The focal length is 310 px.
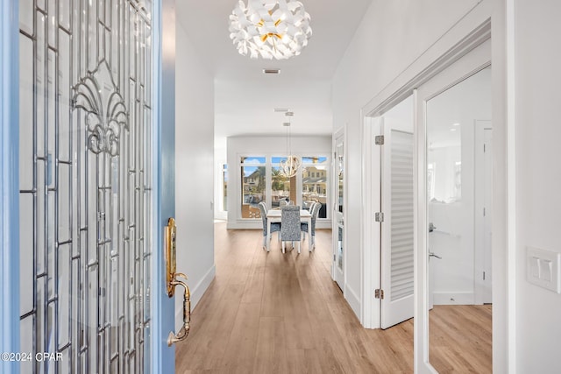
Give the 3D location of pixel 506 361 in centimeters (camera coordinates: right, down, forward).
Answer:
(82, 63, 113)

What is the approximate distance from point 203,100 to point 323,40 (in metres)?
1.62

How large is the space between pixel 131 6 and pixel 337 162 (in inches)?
149

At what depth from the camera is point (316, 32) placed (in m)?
3.16

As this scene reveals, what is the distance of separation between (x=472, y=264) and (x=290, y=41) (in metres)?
1.69

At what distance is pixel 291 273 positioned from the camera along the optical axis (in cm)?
476

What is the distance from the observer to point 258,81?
4.71m

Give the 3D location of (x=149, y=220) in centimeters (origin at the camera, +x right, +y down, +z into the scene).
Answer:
(-42, 11, 99)

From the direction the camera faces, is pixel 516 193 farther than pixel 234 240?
No

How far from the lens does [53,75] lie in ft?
1.98

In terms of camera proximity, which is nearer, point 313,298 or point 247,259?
point 313,298

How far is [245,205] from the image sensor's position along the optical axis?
10.1 meters

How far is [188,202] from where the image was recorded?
10.7ft

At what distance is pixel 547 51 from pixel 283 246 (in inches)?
221

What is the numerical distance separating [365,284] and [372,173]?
1.03 metres

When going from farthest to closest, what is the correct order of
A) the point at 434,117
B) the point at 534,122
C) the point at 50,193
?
the point at 434,117
the point at 534,122
the point at 50,193

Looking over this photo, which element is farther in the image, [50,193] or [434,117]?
[434,117]

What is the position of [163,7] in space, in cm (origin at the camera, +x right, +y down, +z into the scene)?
(-37, -58, 100)

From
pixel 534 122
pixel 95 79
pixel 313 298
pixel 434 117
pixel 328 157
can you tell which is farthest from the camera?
pixel 328 157

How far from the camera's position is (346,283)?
11.9 ft

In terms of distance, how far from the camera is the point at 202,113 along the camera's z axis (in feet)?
12.8

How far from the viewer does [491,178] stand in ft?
4.44

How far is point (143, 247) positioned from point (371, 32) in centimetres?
258
